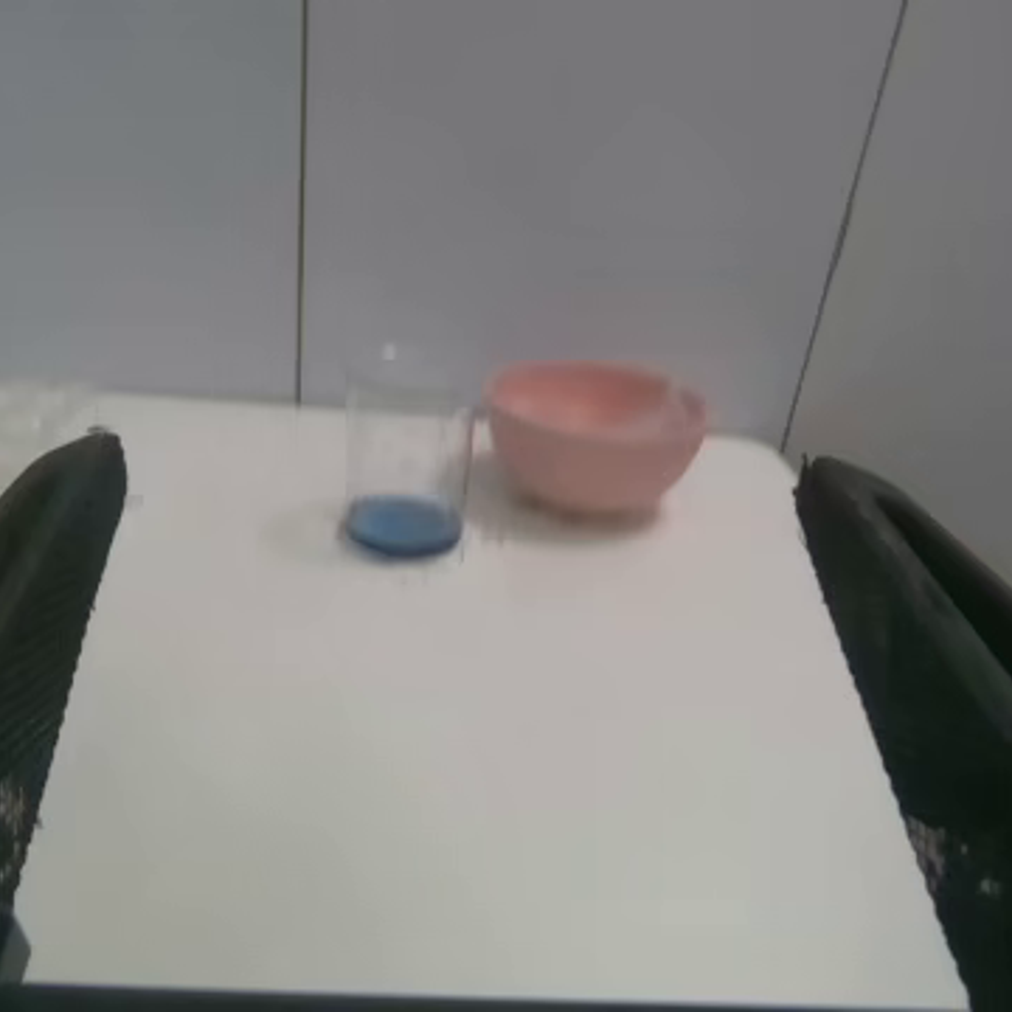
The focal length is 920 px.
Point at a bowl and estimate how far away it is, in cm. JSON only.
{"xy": [611, 453], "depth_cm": 54.0}
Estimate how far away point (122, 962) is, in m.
0.299
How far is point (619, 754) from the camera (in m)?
0.399
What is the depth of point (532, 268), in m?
0.700
